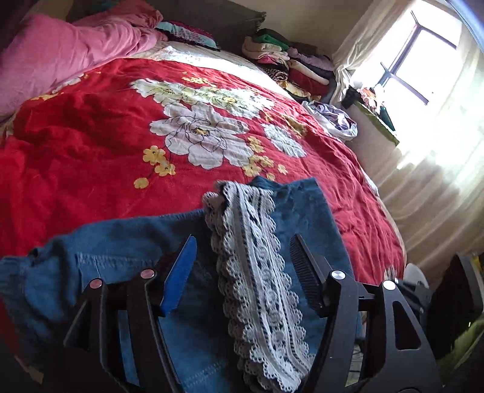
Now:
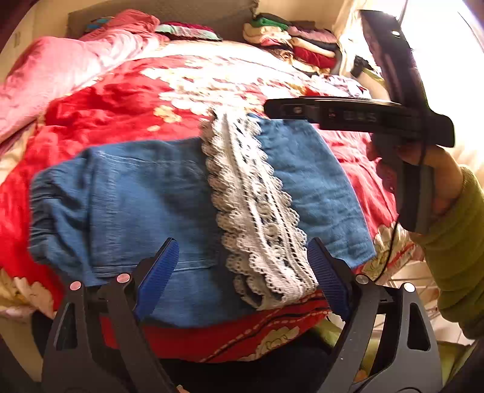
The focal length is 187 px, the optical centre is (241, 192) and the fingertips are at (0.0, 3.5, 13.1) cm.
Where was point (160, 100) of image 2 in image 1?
[151, 135]
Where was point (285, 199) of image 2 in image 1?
[293, 300]
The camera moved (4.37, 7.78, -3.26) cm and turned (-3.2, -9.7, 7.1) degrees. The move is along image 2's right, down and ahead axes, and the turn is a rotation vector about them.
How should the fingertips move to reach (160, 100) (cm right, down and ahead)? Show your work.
Same point in image 1: (151, 135)
Lens distortion: too large to triangulate
Depth: about 26.4 cm
Right of the camera: about -13.5 cm
Down from the camera: about -15.4 cm
From the fingertips = (right, down, depth) - fingertips = (-13.5, -15.4, 26.4) - (0.0, 3.5, 13.1) = (-13.5, -18.9, 13.3) cm
Between the fingers? no
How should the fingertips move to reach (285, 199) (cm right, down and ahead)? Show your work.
Same point in image 1: (293, 300)
Lens distortion: too large to triangulate
Depth: about 17.7 cm
Right of the camera = (x - centre x) * depth / focal length = (285 - 241) * 17.7 / 187 = 4.2 cm
Down from the camera = (y - centre y) * depth / focal length = (199 - 192) * 17.7 / 187 = 0.7 cm
From the fingertips = (right, down, depth) - fingertips = (4.2, 0.7, 17.7) - (0.0, 3.5, 13.1) = (4.2, -2.8, 4.6) cm
Between the fingers? no
